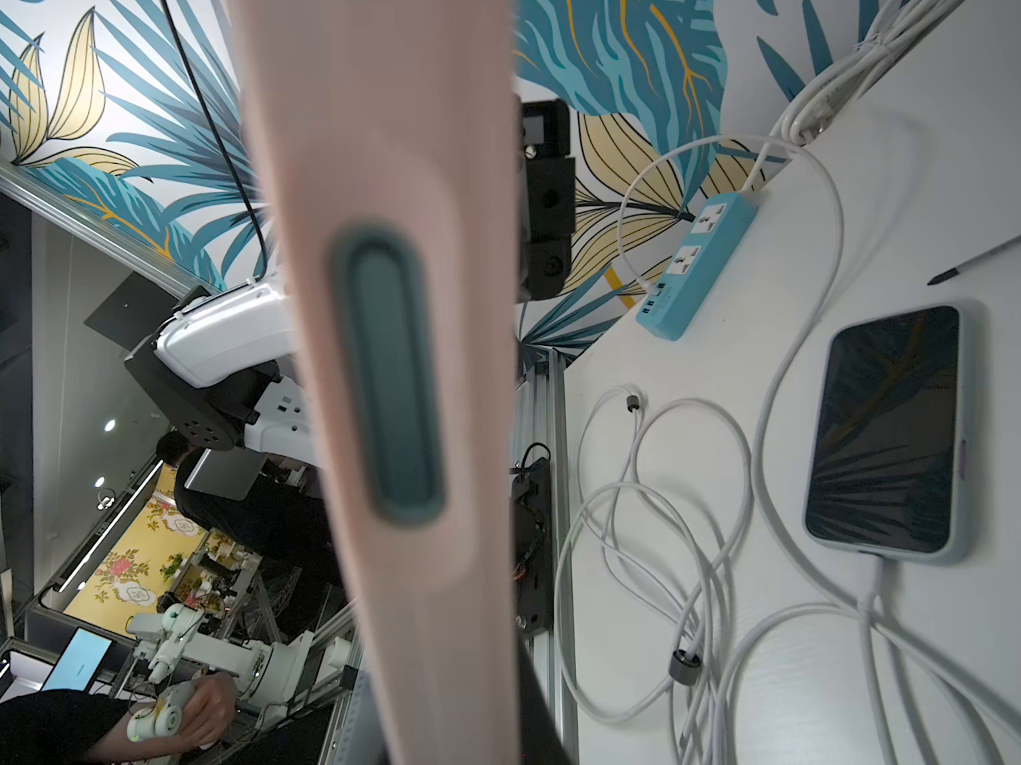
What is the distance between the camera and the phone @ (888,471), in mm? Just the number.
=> 262
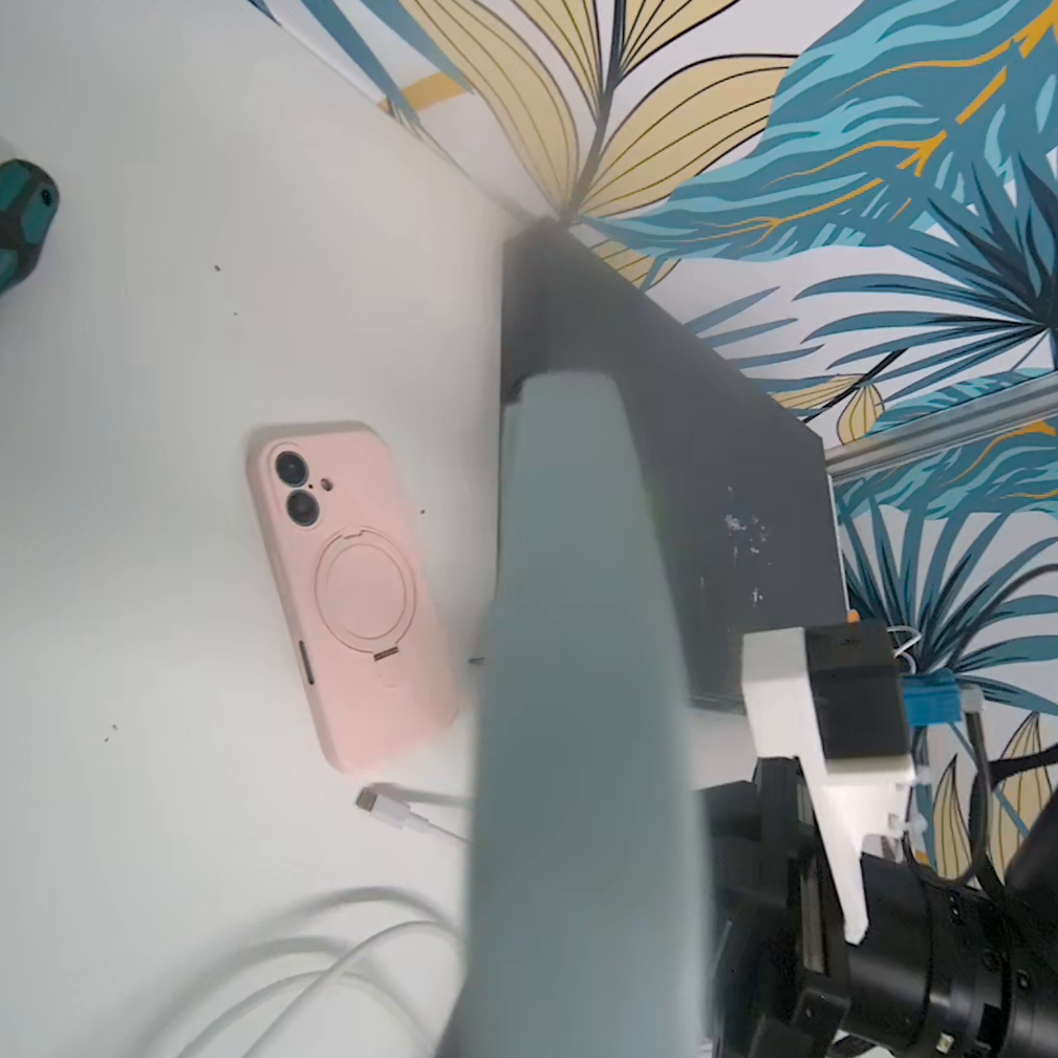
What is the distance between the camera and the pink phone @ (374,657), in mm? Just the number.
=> 338
